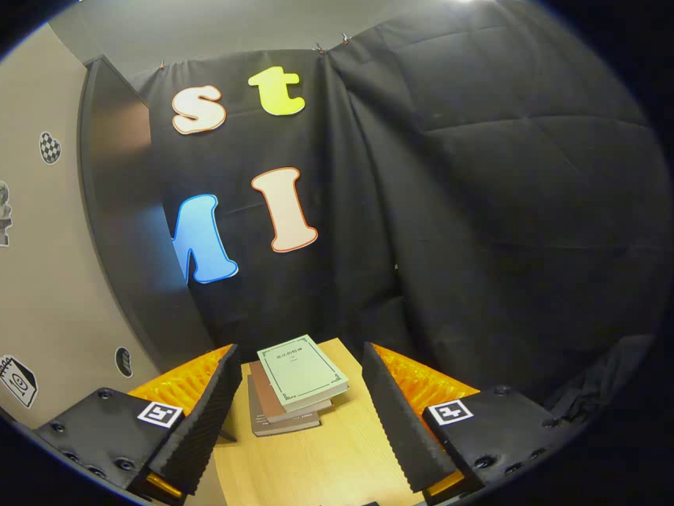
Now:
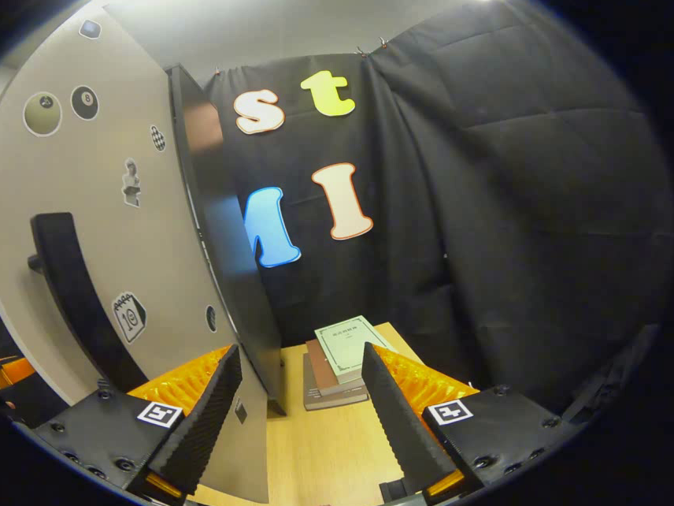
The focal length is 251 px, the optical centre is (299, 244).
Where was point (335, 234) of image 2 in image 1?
[275, 246]
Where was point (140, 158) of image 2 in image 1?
[18, 178]
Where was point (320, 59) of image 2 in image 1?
[274, 54]
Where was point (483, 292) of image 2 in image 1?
[440, 306]
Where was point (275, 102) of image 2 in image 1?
[217, 99]
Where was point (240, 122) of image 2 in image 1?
[176, 121]
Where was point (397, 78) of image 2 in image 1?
[354, 76]
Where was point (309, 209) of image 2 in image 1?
[247, 218]
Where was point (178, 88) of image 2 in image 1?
[92, 86]
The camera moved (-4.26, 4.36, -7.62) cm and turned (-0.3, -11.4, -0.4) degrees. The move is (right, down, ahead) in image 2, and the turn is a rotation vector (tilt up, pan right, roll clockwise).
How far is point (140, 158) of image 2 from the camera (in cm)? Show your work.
In image 1: (18, 178)
Lens distortion: too large to triangulate
Depth: about 23.2 cm
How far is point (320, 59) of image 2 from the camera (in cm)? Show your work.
In image 1: (274, 54)
Lens distortion: too large to triangulate
Depth: about 83.1 cm
